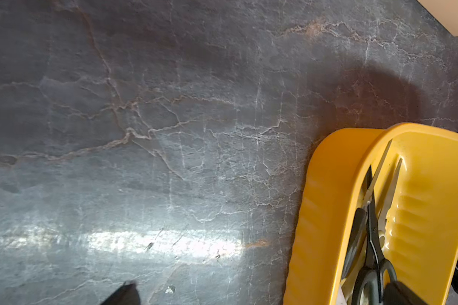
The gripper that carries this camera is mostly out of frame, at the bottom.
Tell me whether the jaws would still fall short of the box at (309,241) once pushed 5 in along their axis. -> no
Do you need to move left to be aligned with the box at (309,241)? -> no
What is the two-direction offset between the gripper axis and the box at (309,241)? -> 1.5 in right, 2.4 in down
